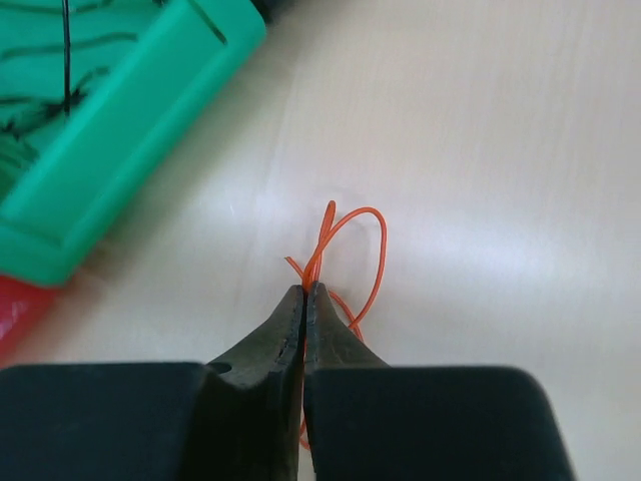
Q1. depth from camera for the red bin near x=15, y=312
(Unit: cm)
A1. Approx. 14.7cm

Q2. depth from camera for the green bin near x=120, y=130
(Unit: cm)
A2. Approx. 13.2cm

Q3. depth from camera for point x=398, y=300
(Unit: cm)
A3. Approx. 16.6cm

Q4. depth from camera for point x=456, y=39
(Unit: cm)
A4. Approx. 17.0cm

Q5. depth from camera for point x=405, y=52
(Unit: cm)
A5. Approx. 17.0cm

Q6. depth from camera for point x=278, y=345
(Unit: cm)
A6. Approx. 8.8cm

